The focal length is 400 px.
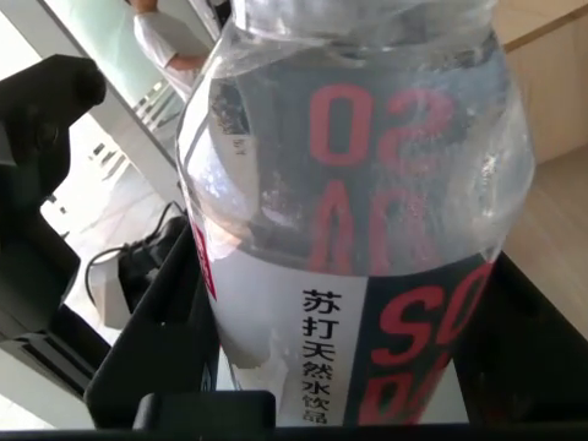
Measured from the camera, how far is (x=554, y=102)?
0.710 meters

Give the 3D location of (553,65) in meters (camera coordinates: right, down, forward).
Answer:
(0.434, -0.259, 0.670)

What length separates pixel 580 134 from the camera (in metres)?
0.739

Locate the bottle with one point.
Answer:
(358, 208)

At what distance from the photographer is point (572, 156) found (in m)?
0.767

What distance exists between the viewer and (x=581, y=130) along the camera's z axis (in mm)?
736

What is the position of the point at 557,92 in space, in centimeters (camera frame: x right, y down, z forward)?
(46.1, -22.3, 69.9)

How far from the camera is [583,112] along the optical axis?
0.717 m

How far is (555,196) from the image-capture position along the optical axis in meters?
0.731

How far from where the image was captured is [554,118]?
726 millimetres

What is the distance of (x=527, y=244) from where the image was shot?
0.689 m
